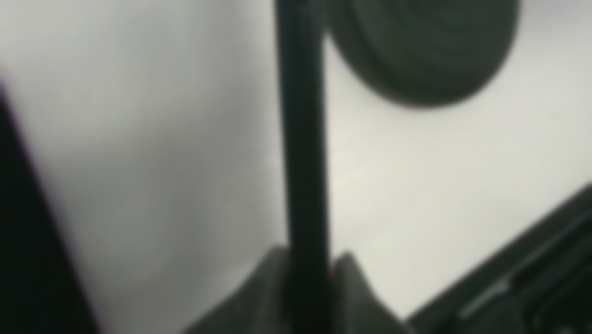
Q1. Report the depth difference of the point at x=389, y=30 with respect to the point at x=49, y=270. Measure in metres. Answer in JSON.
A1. {"value_m": 0.054}

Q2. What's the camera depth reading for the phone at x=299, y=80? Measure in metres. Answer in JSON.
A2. {"value_m": 0.096}

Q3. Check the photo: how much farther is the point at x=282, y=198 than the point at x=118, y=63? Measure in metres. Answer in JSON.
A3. {"value_m": 0.031}

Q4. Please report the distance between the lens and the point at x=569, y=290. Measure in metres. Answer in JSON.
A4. {"value_m": 0.298}

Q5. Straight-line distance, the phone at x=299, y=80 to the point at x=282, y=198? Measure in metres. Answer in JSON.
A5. {"value_m": 0.120}

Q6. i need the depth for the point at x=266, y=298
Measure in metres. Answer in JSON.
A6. {"value_m": 0.103}

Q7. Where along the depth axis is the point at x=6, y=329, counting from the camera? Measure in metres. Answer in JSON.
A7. {"value_m": 0.158}

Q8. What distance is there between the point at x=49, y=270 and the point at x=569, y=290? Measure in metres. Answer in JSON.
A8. {"value_m": 0.268}

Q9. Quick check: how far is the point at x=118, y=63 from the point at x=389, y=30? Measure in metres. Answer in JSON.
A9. {"value_m": 0.102}

